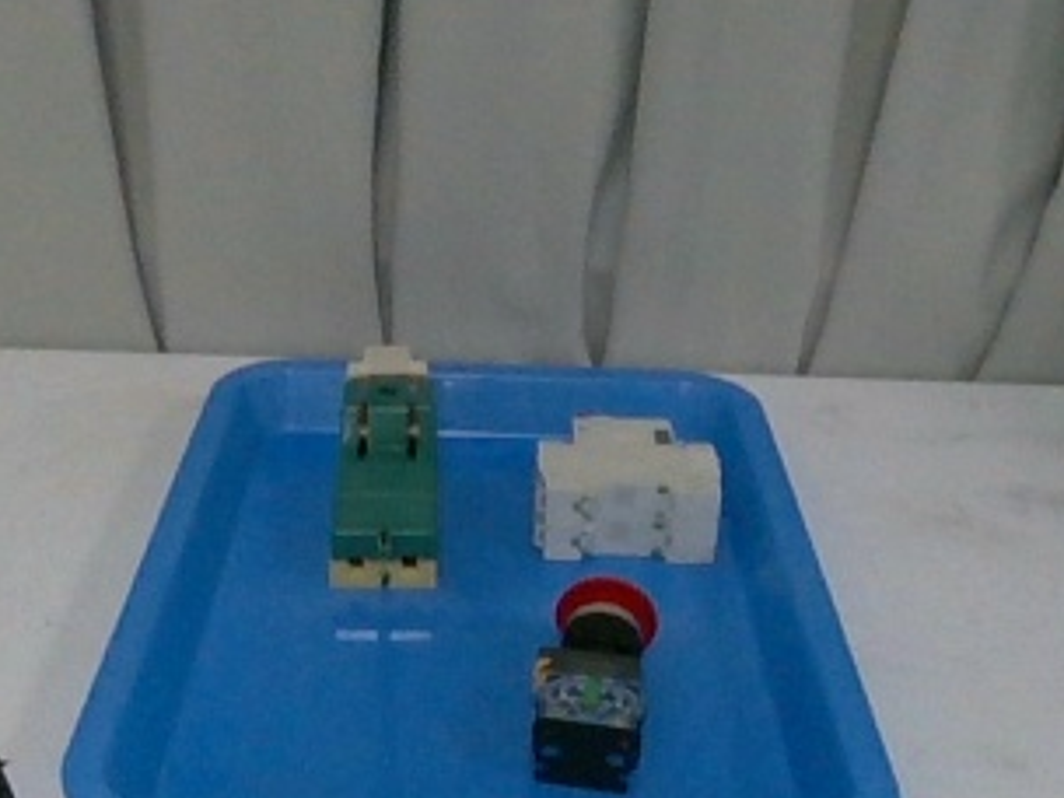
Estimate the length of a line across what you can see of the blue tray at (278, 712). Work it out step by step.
Physical span ≈ 25.5 cm
Edge pixels: (129, 605), (839, 627)
Span in the image = √((839 − 129)² + (627 − 605)²) = 710 px
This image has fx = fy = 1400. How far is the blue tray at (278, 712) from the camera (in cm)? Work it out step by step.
Depth = focal length × physical span / span in the image = 1400 × 25.5 / 710 = 50.3 cm
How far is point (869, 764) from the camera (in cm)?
44.0
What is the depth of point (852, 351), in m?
0.739
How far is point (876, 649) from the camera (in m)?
0.545
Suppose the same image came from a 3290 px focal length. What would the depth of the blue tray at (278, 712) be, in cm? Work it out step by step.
Depth = focal length × physical span / span in the image = 3290 × 25.5 / 710 = 118.2 cm
